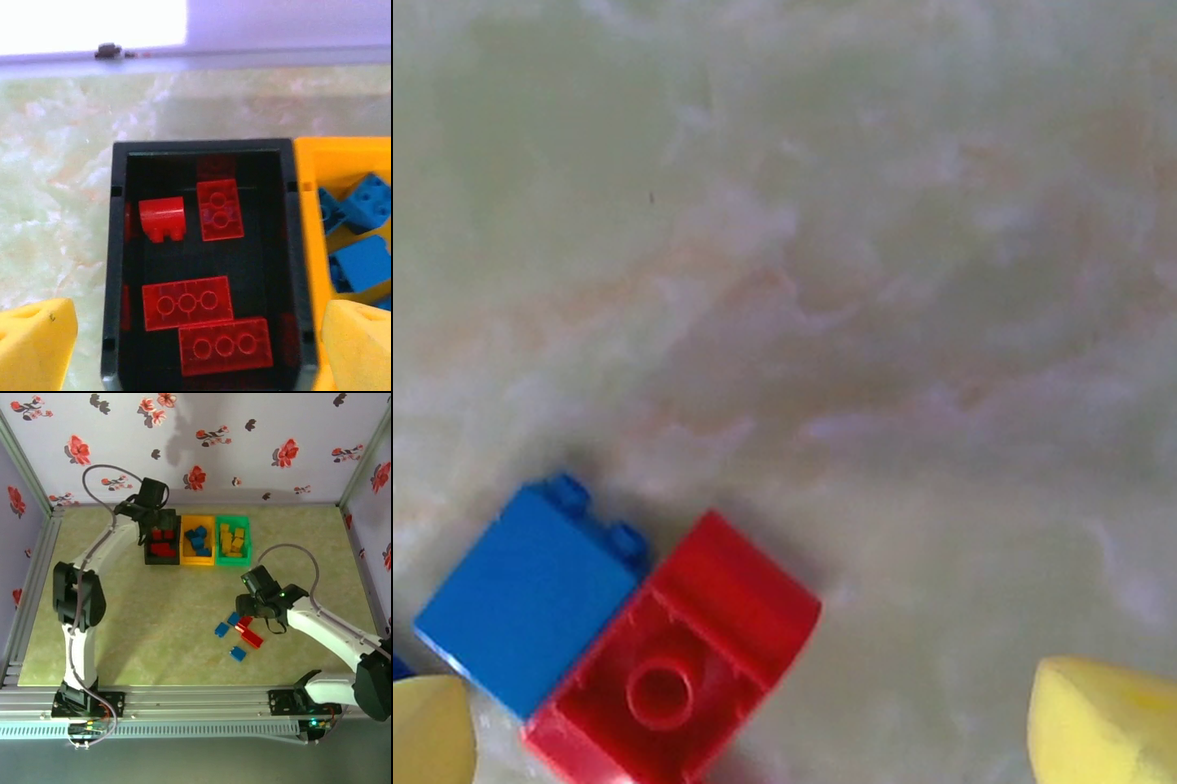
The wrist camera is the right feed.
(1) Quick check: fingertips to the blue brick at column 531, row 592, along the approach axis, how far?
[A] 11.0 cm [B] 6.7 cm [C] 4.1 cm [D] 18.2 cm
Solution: B
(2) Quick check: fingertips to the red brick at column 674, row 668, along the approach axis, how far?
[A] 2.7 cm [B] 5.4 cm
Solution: B
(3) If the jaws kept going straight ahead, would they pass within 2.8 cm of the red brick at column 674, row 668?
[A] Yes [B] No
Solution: B
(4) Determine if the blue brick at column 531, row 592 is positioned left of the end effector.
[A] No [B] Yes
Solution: B
